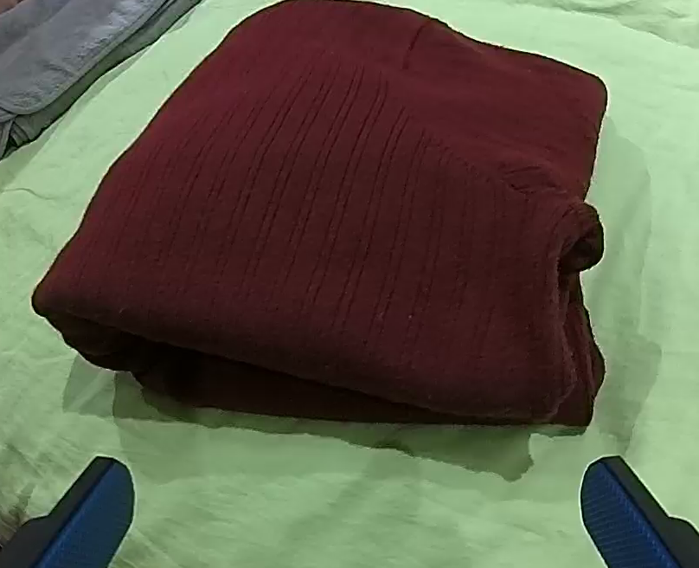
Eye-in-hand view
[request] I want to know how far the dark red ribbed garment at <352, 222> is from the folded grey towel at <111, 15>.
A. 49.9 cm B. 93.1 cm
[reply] A
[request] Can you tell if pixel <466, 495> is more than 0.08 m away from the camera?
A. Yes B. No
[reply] A
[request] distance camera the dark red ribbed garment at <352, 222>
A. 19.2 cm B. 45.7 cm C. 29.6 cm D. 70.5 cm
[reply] A
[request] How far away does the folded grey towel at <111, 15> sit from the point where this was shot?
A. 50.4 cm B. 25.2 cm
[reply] A
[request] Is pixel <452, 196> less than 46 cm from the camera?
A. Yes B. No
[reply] A
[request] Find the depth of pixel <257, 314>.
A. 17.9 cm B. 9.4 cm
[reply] A
